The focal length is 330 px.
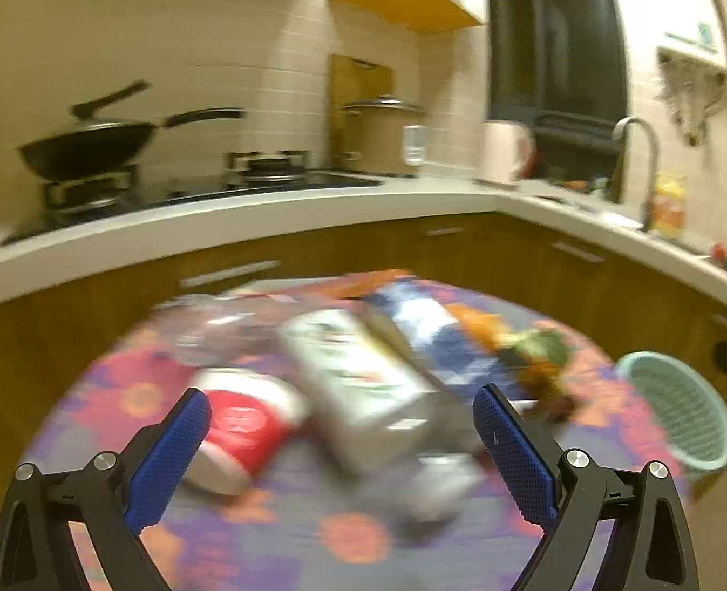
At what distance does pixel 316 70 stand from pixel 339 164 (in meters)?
0.376

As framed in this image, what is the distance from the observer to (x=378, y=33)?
105.2 centimetres

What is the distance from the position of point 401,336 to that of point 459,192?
64.8 centimetres

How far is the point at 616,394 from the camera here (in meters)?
0.268

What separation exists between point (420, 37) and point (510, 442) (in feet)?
5.480

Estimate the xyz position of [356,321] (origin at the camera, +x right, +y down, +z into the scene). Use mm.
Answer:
(-5, 20, 261)

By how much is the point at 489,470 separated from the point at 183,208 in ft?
1.547

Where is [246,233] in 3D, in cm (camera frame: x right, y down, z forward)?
(-16.3, -8.8, 44.1)

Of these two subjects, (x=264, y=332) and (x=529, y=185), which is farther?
(x=529, y=185)

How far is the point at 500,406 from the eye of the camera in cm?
9.5

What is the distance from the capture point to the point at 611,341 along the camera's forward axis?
705 millimetres

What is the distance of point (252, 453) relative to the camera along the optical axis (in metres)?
0.178

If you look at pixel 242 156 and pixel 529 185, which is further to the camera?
pixel 529 185

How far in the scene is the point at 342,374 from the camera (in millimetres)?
207

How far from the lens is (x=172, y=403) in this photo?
24.1 cm

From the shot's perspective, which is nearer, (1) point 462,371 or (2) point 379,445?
(2) point 379,445

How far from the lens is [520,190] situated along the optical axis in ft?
3.502

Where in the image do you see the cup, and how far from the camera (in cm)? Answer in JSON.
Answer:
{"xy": [246, 425], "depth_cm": 18.8}
